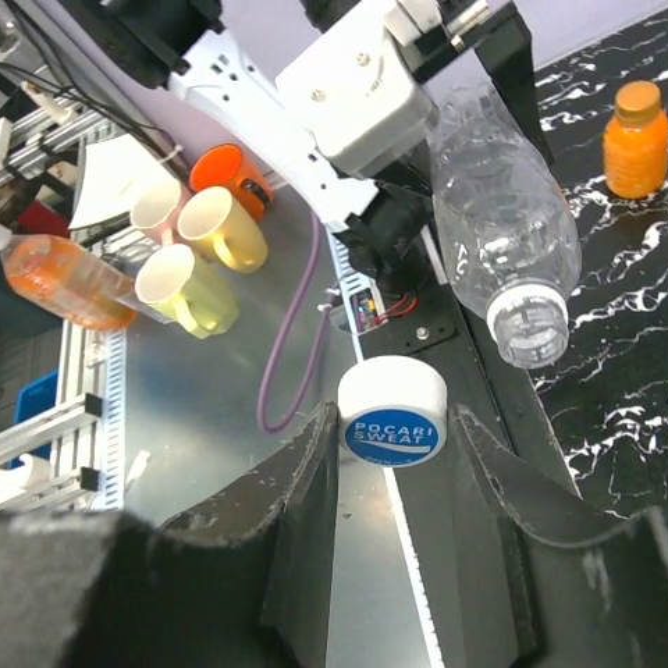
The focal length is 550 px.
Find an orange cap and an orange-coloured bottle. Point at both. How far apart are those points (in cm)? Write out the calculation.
Orange cap: at (639, 100), depth ≈ 51.1 cm
Orange-coloured bottle: at (639, 132), depth ≈ 52.6 cm
Offset in the image plane ≈ 2.5 cm
Depth offset = 52.6 - 51.1 = 1.5 cm
Distance = sqrt(offset in the image plane^2 + depth offset^2) = sqrt(2.5^2 + 1.5^2) = 2.9 cm
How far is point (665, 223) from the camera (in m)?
0.58
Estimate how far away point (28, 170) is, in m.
1.13
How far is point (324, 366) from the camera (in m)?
0.65
